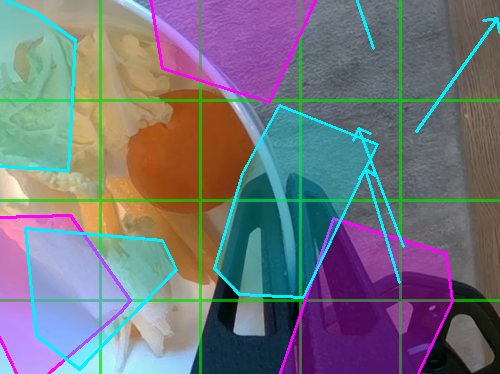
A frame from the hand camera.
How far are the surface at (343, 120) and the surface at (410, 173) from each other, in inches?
~5.4 in

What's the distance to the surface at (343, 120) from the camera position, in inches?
~28.9 in

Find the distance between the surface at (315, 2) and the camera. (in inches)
~27.5 in

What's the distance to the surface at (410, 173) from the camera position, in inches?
~29.5 in

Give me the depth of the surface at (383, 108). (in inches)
~28.7 in

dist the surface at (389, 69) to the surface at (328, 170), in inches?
~7.0 in

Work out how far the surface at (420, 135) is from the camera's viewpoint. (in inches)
~29.0 in

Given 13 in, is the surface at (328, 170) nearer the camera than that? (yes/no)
no

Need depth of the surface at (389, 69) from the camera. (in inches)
~28.2 in

